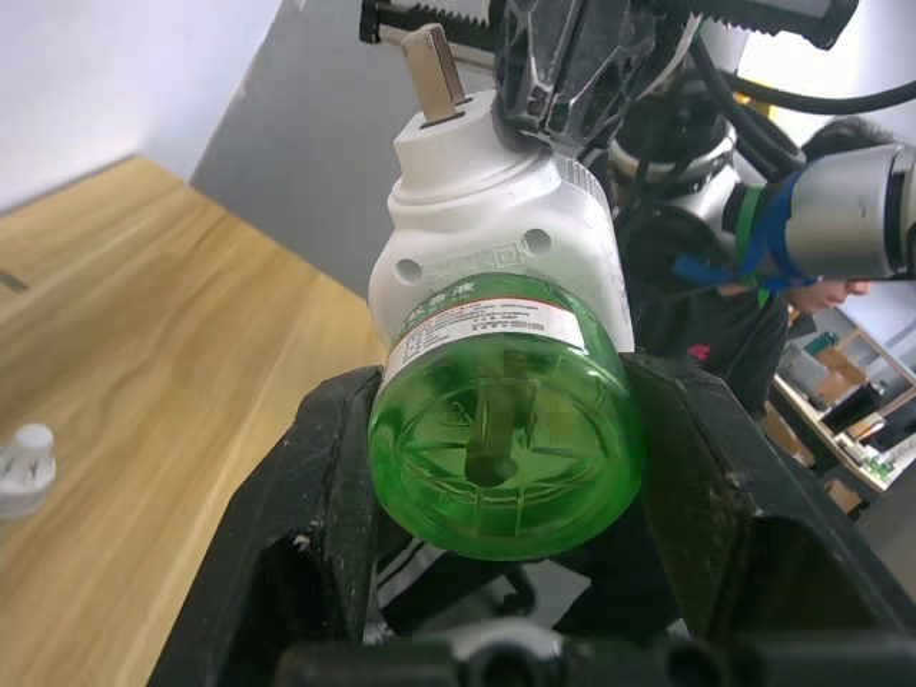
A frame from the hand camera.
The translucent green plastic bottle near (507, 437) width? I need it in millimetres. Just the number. 40
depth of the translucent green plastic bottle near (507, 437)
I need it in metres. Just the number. 0.087
